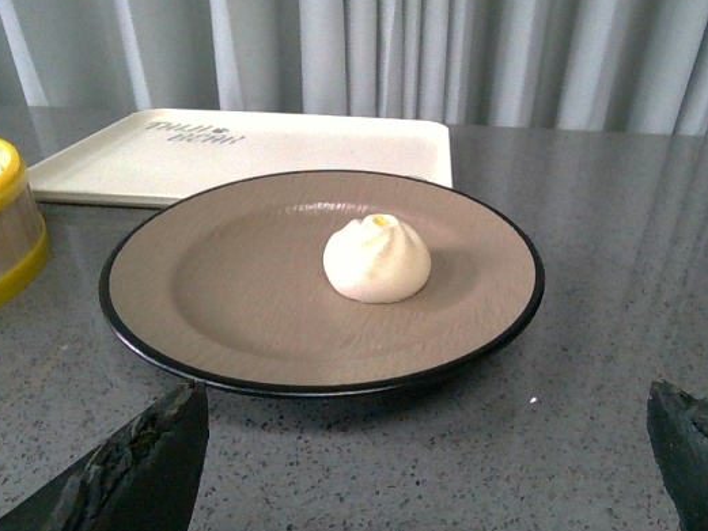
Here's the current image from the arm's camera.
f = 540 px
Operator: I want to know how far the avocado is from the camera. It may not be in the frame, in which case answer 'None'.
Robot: None
Operator: please estimate depth for the point at column 559, row 63
Robot: 67 centimeters
Operator: In this picture, how far from the camera is the point at column 21, row 122?
Robot: 70 centimeters
Operator: Point to a plate, then give the depth in cm. It may not be in the frame, in which case answer 'None'.
Robot: column 222, row 310, 28 centimeters
